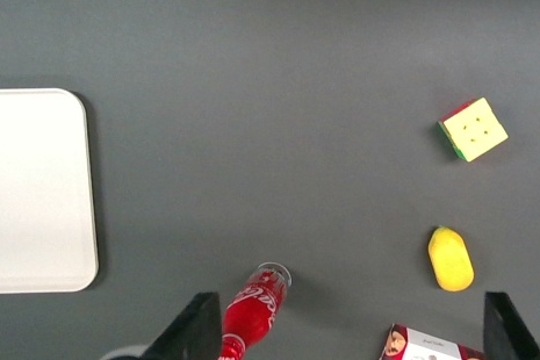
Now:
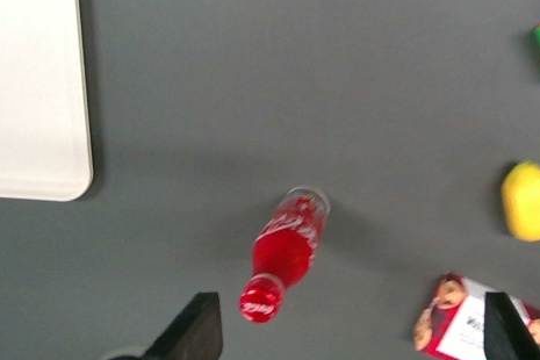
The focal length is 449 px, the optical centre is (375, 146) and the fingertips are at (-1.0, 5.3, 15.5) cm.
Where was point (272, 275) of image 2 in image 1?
[235, 335]
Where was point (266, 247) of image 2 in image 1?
[233, 314]
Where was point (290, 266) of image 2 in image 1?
[252, 328]
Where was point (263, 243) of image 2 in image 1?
[231, 310]
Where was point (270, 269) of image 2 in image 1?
[234, 330]
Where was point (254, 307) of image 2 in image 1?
[221, 359]
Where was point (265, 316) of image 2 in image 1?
out of view
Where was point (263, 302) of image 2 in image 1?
[227, 355]
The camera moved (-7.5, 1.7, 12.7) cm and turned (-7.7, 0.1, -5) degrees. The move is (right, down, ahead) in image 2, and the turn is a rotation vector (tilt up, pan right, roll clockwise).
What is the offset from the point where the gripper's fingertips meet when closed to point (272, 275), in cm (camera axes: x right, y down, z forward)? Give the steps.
Match in image 1: (235, 335)
Lens distortion: small
Without the rotation = (235, 335) rotated by (7.7, -0.1, 5) degrees = (228, 255)
Shift in x = 228 - 272 = -44 px
Pixels from centre = 228 - 375 = -147 px
Depth = (focal length × move right - pixels from centre × move ahead) / shift = (449 × (-7.5) - (-147) × 12.7) / (-44) = (-3367.5 - (-1866.9)) / (-44) = -1500.6 / (-44) = 34.1 cm
Right of the camera = (x - centre x) × depth / focal length = (272 - 375) × 34.1 / 449 = -7.8 cm
Down from the camera = (y - centre y) × depth / focal length = (275 - 146) × 34.1 / 449 = 9.8 cm
Offset = (right, down, depth) - fingertips = (-7.8, 9.8, 34.1) - (-1.0, 5.3, 15.5) = (-6.8, 4.5, 18.6) cm
Between the fingers? no
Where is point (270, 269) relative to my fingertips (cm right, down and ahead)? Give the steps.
Match in image 1: (234, 330)
Lens distortion: small
Without the rotation = (234, 330) rotated by (7.7, -0.1, 5) degrees = (227, 251)
Shift in x = 227 - 270 = -43 px
Pixels from centre = 227 - 375 = -148 px
Depth = (focal length × move right - pixels from centre × move ahead) / shift = (449 × (-7.5) - (-148) × 12.7) / (-43) = (-3367.5 - (-1879.6)) / (-43) = -1487.9 / (-43) = 34.6 cm
Right of the camera = (x - centre x) × depth / focal length = (270 - 375) × 34.6 / 449 = -8.1 cm
Down from the camera = (y - centre y) × depth / focal length = (269 - 146) × 34.6 / 449 = 9.5 cm
Offset = (right, down, depth) - fingertips = (-8.1, 9.5, 34.6) - (-1.0, 5.3, 15.5) = (-7.1, 4.2, 19.1) cm
Between the fingers? no
